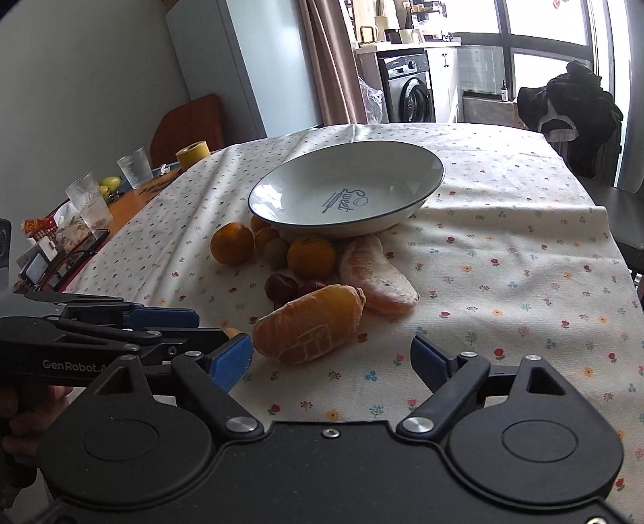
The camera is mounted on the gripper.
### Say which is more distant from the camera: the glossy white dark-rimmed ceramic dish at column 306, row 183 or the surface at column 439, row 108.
the surface at column 439, row 108

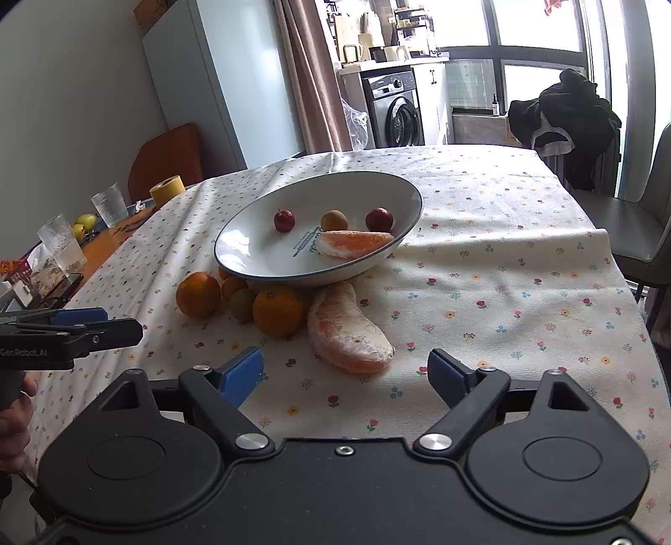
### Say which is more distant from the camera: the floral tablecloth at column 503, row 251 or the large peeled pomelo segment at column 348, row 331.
the floral tablecloth

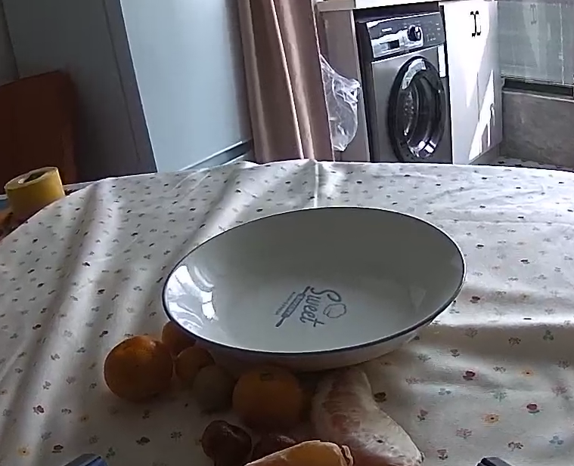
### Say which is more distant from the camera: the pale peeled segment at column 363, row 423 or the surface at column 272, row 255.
the surface at column 272, row 255

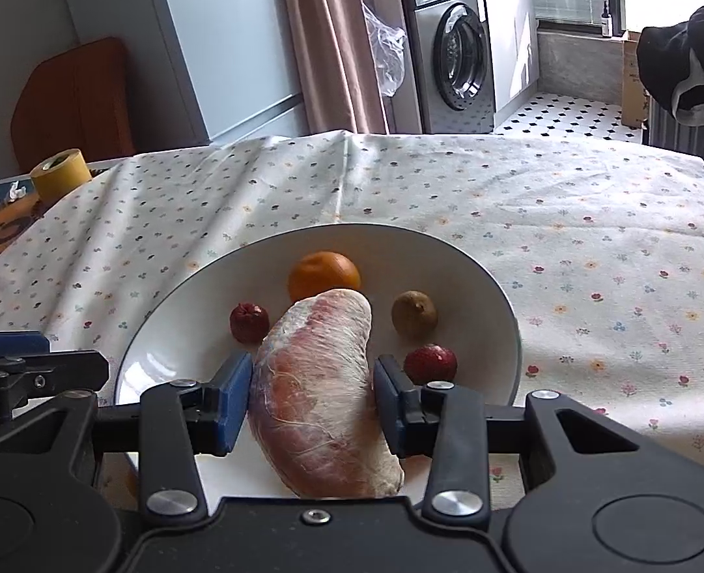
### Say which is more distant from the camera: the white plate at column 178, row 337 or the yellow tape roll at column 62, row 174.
the yellow tape roll

